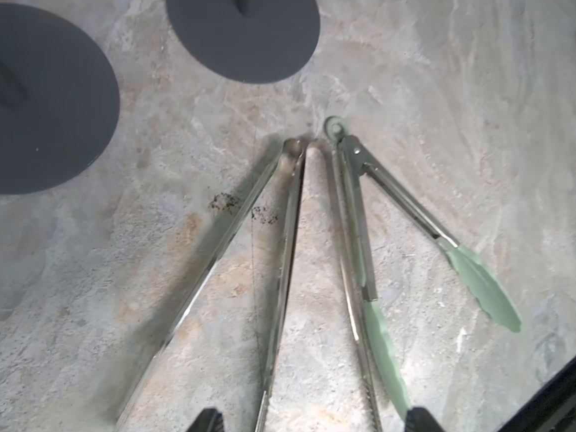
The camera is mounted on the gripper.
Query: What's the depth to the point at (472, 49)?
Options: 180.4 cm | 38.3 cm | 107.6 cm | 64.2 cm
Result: 38.3 cm
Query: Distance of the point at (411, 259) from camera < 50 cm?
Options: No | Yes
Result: Yes
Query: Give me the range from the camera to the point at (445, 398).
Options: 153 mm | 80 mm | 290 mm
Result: 290 mm
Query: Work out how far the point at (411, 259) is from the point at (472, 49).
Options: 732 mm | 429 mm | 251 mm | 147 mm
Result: 251 mm
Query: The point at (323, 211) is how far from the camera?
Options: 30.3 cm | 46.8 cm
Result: 30.3 cm
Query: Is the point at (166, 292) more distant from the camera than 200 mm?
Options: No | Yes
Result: Yes
